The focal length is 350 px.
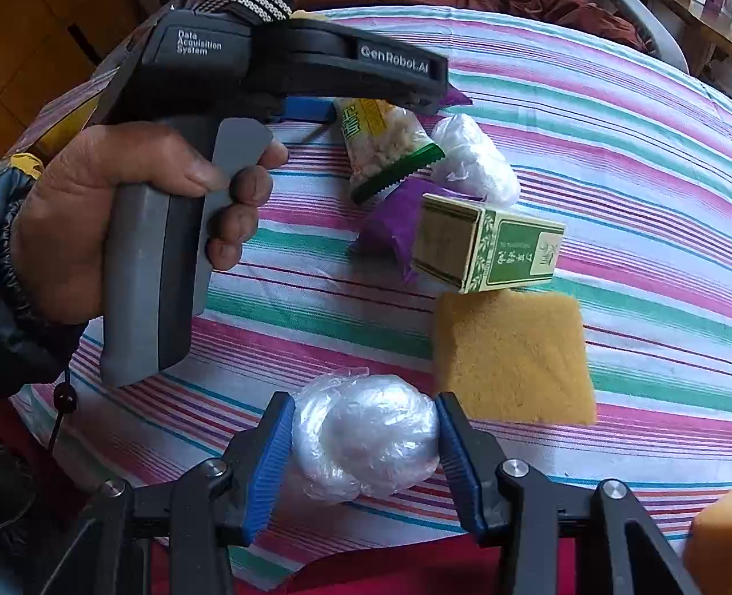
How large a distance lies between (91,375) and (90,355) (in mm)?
16

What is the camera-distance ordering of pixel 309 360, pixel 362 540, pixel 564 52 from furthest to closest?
pixel 564 52 → pixel 309 360 → pixel 362 540

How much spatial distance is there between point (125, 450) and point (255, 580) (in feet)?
0.38

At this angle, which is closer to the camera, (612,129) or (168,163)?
(168,163)

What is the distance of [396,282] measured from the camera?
0.606 ft

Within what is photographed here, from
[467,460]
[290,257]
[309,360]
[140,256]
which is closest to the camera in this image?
[467,460]

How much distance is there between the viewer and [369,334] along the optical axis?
176mm

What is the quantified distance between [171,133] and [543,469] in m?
0.20

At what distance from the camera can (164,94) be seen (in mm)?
77

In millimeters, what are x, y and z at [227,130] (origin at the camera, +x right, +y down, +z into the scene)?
(-54, -65, 118)

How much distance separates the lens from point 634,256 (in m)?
0.17

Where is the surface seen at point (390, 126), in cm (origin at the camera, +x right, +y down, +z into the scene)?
(1.4, -9.6, 18.0)

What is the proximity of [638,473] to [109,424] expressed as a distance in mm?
319

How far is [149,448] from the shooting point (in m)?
0.17

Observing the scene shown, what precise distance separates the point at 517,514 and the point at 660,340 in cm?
16.3

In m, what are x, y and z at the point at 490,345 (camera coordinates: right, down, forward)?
(0.048, 0.018, 0.129)

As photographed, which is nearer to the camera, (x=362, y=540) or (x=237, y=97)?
(x=237, y=97)

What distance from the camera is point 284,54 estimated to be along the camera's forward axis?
0.292ft

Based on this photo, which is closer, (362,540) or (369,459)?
(369,459)

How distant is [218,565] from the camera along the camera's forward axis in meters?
0.05

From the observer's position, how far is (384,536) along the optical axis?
136 millimetres

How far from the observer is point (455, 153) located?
0.563ft

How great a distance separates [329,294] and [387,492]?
0.364ft
